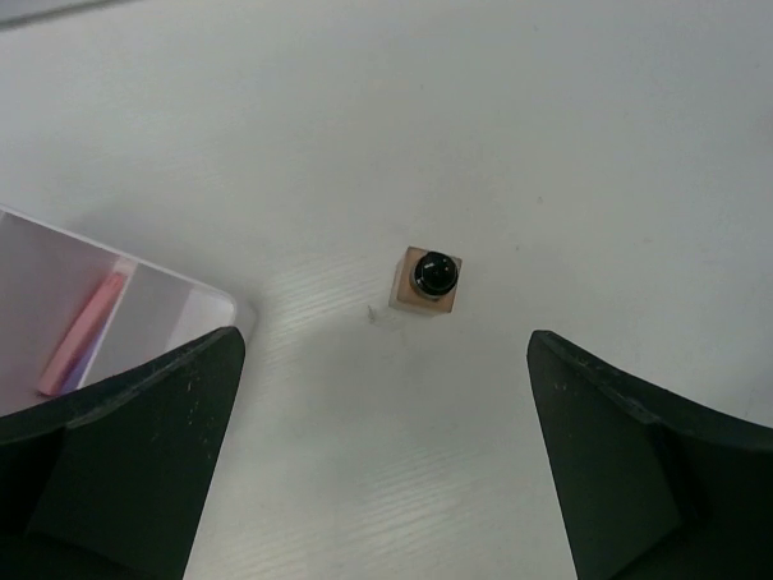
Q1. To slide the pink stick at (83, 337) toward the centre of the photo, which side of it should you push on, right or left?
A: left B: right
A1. A

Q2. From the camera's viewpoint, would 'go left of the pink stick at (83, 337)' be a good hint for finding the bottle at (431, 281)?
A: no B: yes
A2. A

